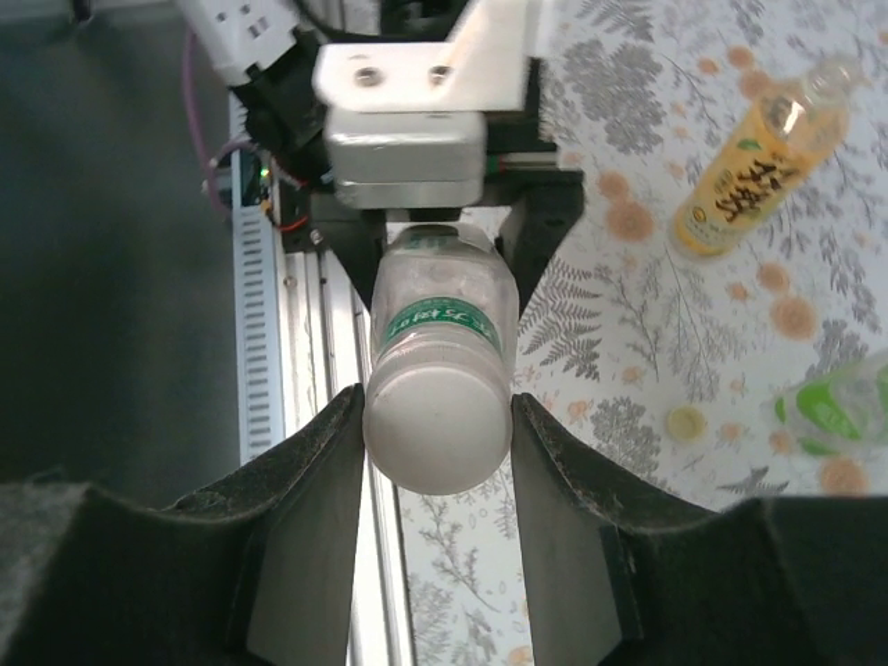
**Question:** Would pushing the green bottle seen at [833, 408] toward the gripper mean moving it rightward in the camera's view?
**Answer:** no

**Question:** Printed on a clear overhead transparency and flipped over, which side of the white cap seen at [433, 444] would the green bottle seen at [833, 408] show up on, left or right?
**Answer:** left

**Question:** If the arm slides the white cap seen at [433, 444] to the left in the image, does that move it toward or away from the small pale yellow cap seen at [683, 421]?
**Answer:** away from

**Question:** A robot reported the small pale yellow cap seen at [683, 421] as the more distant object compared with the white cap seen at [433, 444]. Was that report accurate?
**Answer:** yes

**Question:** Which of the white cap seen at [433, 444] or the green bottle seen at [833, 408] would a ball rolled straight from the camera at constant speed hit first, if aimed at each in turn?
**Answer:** the white cap

